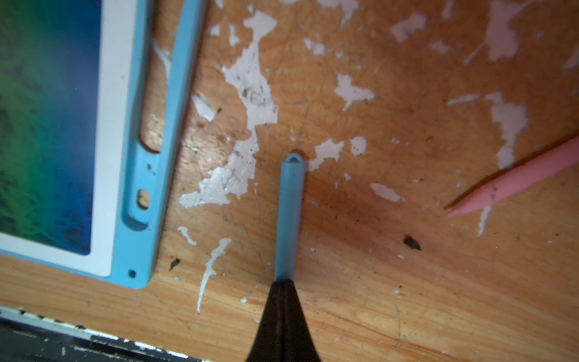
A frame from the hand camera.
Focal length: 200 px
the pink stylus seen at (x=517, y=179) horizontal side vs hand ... right
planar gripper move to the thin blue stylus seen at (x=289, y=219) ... right 0 centimetres, up 4 centimetres
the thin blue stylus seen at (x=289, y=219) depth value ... 8 centimetres
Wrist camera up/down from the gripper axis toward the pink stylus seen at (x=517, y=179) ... up
